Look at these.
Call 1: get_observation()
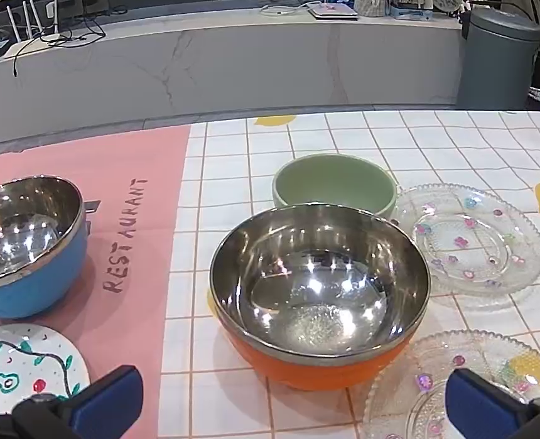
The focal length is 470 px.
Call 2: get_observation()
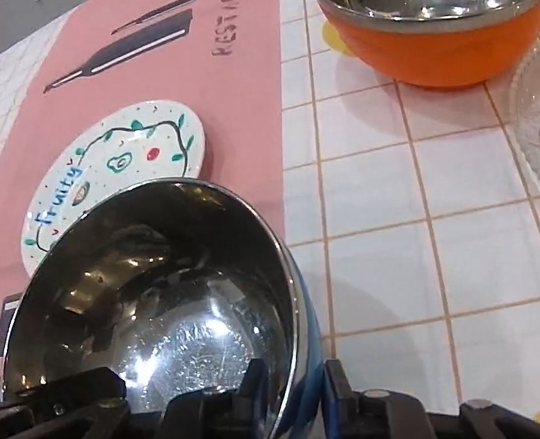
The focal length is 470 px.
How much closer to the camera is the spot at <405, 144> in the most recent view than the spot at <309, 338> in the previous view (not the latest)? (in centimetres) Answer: 3.6 cm
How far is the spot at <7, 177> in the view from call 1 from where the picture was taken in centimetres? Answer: 52.0 cm
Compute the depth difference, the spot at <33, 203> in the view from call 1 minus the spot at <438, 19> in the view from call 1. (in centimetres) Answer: -117.7 cm
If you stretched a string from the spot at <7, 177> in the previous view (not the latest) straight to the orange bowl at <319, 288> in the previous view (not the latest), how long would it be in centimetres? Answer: 43.3 cm
